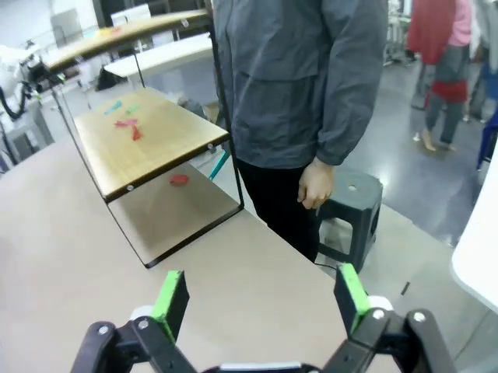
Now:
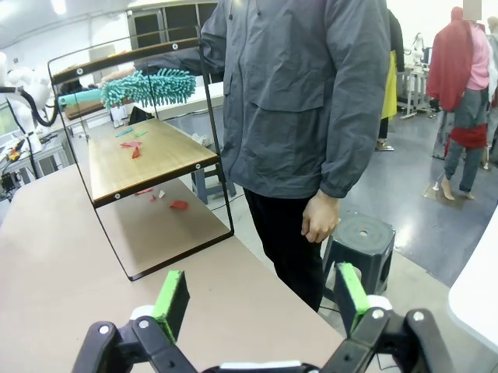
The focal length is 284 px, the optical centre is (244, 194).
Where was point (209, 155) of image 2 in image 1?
[220, 133]
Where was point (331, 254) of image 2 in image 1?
[322, 210]
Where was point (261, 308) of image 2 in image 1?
[288, 284]
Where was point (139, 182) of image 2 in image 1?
[152, 169]
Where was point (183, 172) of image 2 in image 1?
[195, 154]
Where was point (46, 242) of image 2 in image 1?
[43, 234]
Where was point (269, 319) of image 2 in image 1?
[298, 294]
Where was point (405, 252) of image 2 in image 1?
[390, 204]
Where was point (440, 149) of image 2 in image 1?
[418, 100]
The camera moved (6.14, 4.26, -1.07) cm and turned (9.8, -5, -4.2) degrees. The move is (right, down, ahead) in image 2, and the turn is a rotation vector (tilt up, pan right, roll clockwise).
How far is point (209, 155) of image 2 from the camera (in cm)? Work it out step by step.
Same point in image 1: (220, 133)
Lens distortion: small
With the camera's turn undone = (220, 133) rotated by (-9.8, 5, 4.2) degrees = (248, 182)
Parallax in x = 248 - 209 = 39 px
Pixels from centre = 248 - 244 = 4 px
Depth = (focal length × move right - pixels from centre × move ahead) / parallax = (284 × 6.14 - 4 × (-1.07)) / 39 = (1743.76 - (-4.28)) / 39 = 1748.04 / 39 = 44.8 cm
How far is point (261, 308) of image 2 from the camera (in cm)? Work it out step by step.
Same point in image 1: (288, 284)
Lens distortion: too large to triangulate
Depth by eye ≈ 36.8 cm
